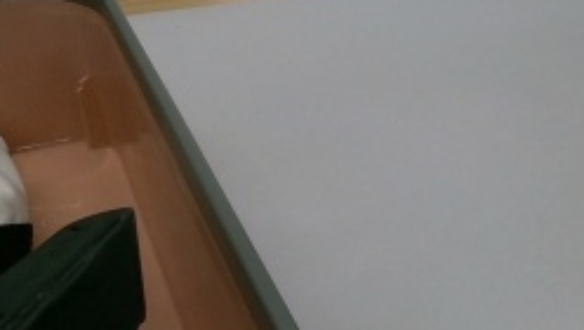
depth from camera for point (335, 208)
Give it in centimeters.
25.9 cm

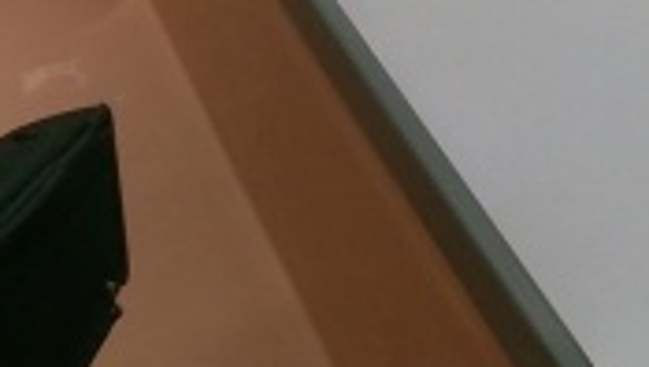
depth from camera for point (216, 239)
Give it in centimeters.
21.5 cm

